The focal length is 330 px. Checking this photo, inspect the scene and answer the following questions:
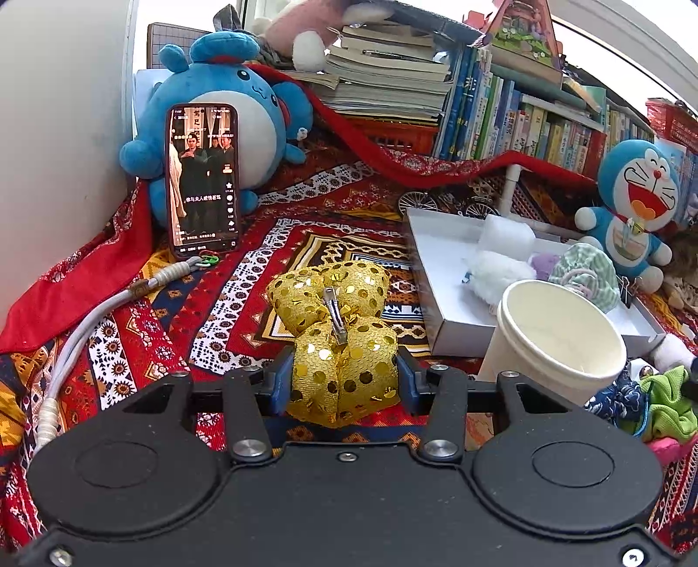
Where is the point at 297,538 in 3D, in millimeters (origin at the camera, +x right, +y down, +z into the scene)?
(-8, 40, 37)

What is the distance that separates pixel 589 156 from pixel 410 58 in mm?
409

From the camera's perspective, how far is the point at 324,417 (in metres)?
0.131

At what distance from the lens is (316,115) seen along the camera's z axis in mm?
431

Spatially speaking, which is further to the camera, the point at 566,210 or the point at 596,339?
the point at 566,210

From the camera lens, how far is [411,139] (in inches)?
18.70

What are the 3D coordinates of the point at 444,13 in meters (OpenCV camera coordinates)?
(0.222, -0.597, 0.539)

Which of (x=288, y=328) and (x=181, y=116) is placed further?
(x=181, y=116)

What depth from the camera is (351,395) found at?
13.2 centimetres

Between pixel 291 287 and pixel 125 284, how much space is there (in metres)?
0.180

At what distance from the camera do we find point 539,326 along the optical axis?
0.163 m

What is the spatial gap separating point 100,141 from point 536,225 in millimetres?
672

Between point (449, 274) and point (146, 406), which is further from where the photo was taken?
point (449, 274)

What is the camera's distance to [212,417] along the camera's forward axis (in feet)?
0.552

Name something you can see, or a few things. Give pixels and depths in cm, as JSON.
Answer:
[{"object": "white tray", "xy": [436, 261], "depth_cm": 36.1}]

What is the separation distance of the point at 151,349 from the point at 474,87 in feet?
1.827

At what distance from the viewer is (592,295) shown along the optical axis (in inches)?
10.52

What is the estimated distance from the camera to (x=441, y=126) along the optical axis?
484 mm
